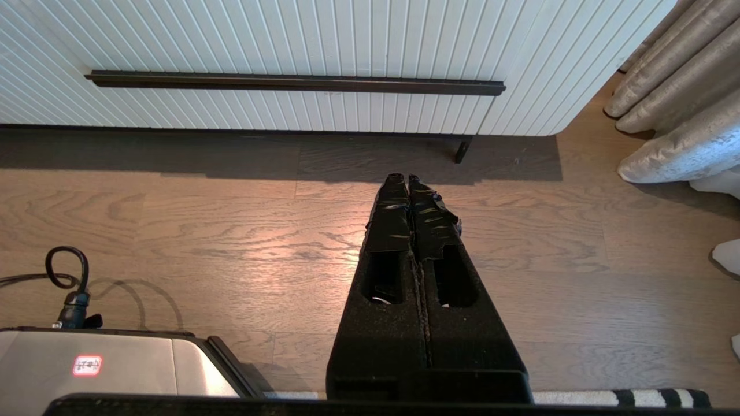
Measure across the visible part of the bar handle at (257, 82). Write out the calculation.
Actual size ~ 60.0 cm
Opposite edges: (85, 78), (505, 89)
Size in the image = sqrt((505 - 85)**2 + (89 - 78)**2) = 420 px
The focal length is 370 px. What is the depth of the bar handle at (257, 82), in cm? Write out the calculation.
Depth = focal length * actual size / size in the image = 370 * 60.0 / 420 = 52.9 cm
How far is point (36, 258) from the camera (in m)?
0.702
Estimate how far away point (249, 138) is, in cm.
79.9
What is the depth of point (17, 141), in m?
0.792
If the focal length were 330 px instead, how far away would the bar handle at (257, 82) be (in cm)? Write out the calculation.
Depth = focal length * actual size / size in the image = 330 * 60.0 / 420 = 47.1 cm
